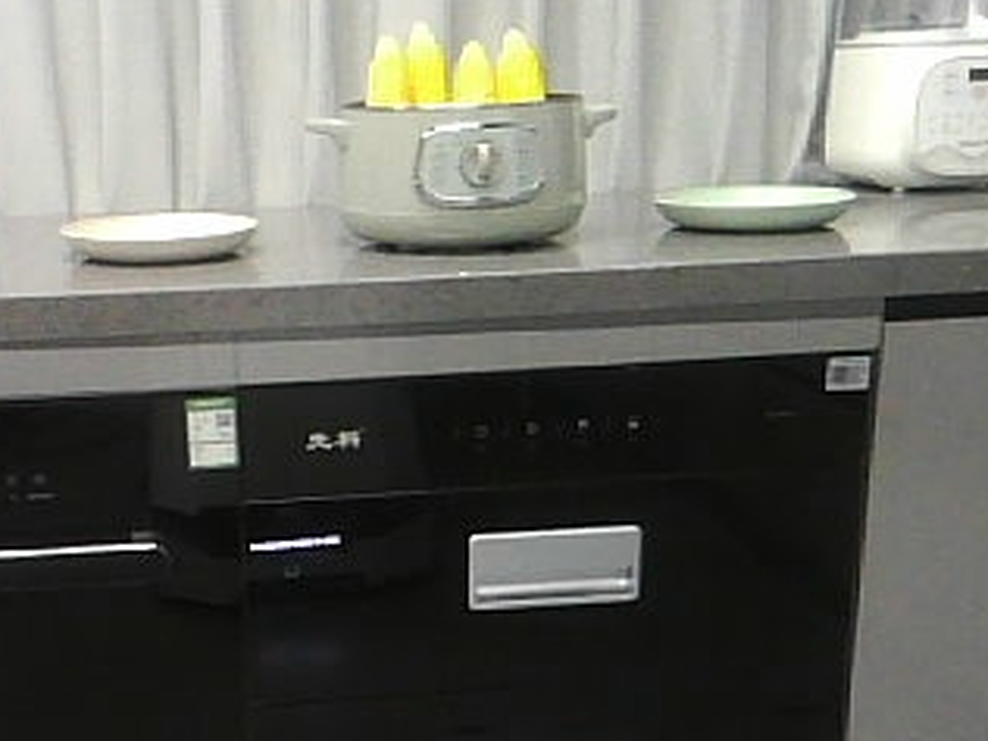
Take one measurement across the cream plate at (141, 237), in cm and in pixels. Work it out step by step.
Real size ≈ 17.7 cm
Endpoints: (64, 237), (248, 237)
Size in pixels = 248 - 64 = 184 px
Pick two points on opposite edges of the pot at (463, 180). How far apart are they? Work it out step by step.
Real size ≈ 12.7 cm
Endpoints: (460, 108), (467, 249)
Size in pixels = sqrt((467 - 460)^2 + (249 - 108)^2) = 141 px
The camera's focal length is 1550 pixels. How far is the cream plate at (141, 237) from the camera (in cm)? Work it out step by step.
Depth = focal length * real size / size in pixels = 1550 * 17.7 / 184 = 149.1 cm
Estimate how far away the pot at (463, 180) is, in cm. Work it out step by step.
Depth = focal length * real size / size in pixels = 1550 * 12.7 / 141 = 139.6 cm
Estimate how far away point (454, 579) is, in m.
1.464
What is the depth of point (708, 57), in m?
1.955
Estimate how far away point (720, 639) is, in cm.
151.0
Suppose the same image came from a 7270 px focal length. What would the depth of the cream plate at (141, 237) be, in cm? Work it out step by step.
Depth = focal length * real size / size in pixels = 7270 * 17.7 / 184 = 699.3 cm
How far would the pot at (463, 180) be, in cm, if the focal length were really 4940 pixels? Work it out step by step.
Depth = focal length * real size / size in pixels = 4940 * 12.7 / 141 = 445.0 cm
